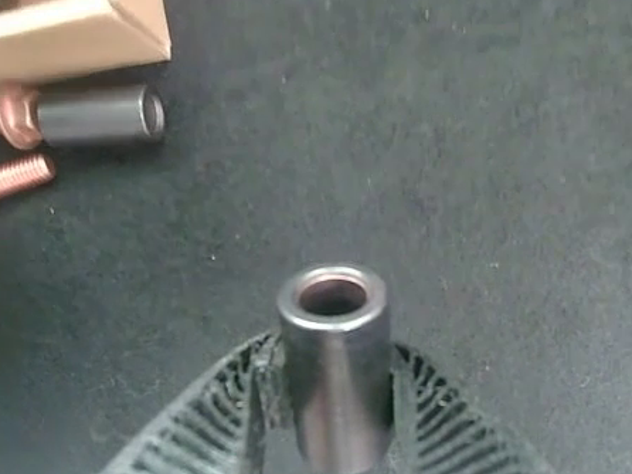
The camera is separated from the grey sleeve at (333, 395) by 4.4 inches.
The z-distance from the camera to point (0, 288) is 9.0 inches.
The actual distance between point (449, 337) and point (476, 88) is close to 3.2 inches.
